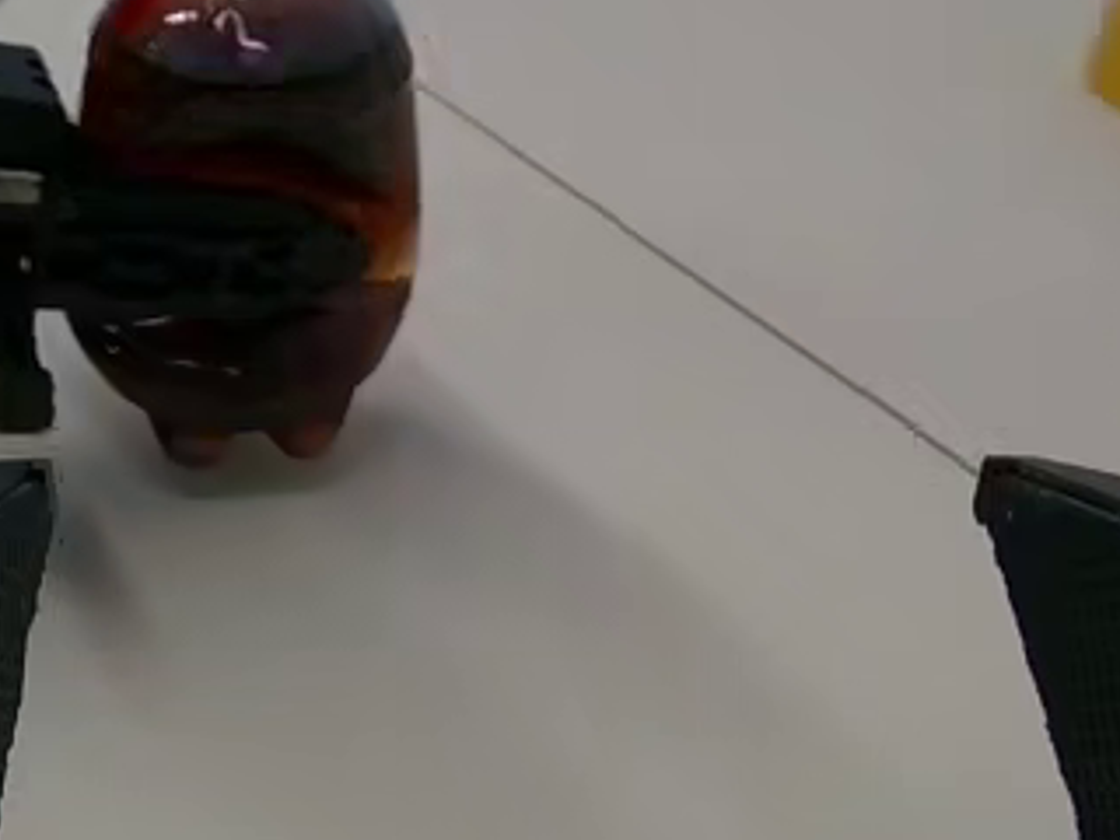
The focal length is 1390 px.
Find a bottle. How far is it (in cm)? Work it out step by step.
Pixel: (250, 54)
Endpoints: (82, 108), (414, 113)
Size in the image = √((414 − 82)² + (113 − 108)²) = 332 px
Real size ≈ 6.8 cm
Depth = focal length × real size / size in the image = 1390 × 6.8 / 332 = 28.5 cm
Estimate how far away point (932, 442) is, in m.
0.356
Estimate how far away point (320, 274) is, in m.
0.292
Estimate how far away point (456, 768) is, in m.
0.263
